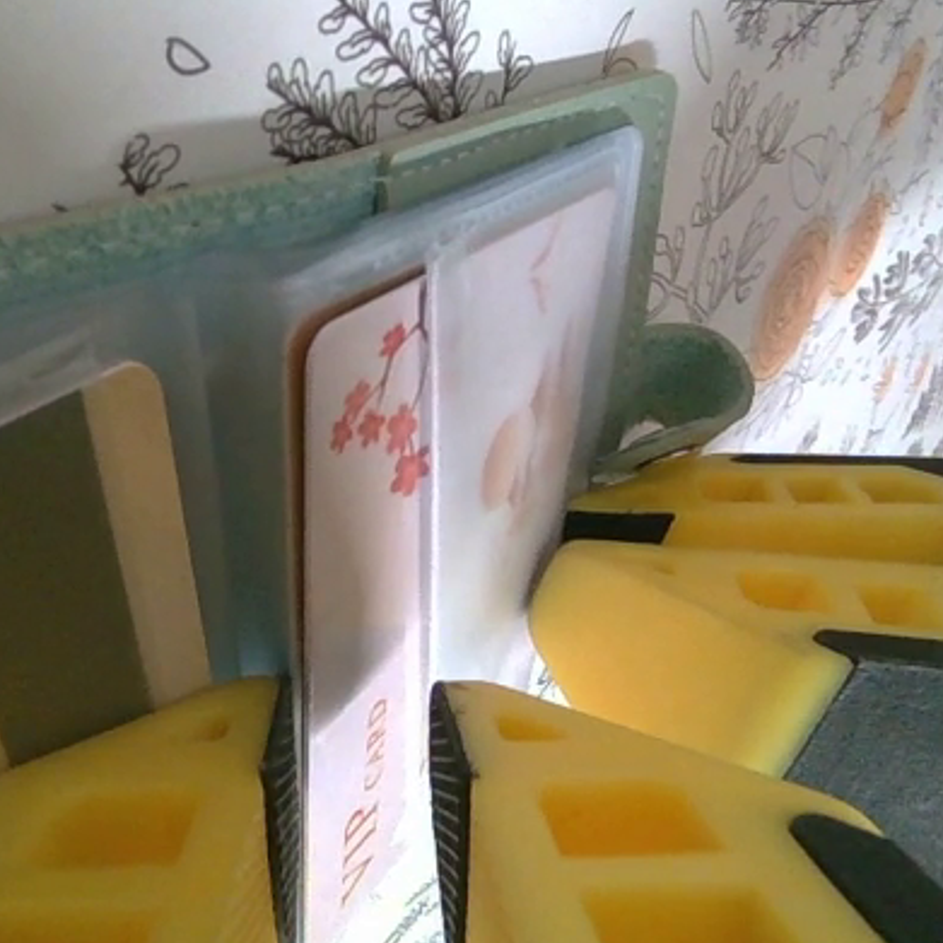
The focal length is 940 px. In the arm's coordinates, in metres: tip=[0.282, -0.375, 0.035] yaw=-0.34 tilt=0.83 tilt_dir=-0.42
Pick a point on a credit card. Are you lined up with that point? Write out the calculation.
Credit card: at (367, 524)
Going straight down, the gripper lands at: (345, 702)
Gap right in the picture ≈ 0.003 m
Gap up in the picture ≈ 0.021 m
Picture right, in the arm's axes = (cos(yaw), sin(yaw)) = (cos(-0.34), sin(-0.34)) = (0.943, -0.333)
Picture up, in the arm's axes = (-sin(yaw), cos(yaw)) = (0.333, 0.943)
Move = gap right × picture right + gap up × picture up = 0.003 × (0.943, -0.333) + 0.021 × (0.333, 0.943) = (0.010, 0.019) m
New position = tip + move = (0.282, -0.375) + (0.010, 0.019) = (0.292, -0.356) m
Length of the move = √(0.010² + 0.019²) = 0.021 m
Lined up (within 0.02 m)? 0.021 ≥ 0.02, so no
